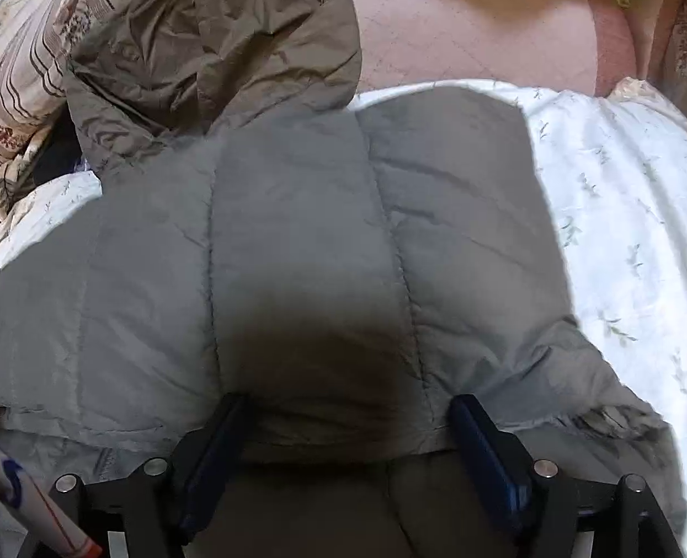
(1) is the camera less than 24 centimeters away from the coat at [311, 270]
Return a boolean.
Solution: true
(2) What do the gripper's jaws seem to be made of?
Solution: They seem to be made of black plastic, with metal screws.
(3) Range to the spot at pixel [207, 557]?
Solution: 8.6 centimeters
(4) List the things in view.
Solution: A grey-olive padded jacket, a white sheet with a leafy print, a pinkish quilted fabric, some patterned fabric, a striped white object at the lower left, and the black gripper jaws.
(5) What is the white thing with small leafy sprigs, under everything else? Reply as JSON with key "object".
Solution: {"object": "bed sheet"}
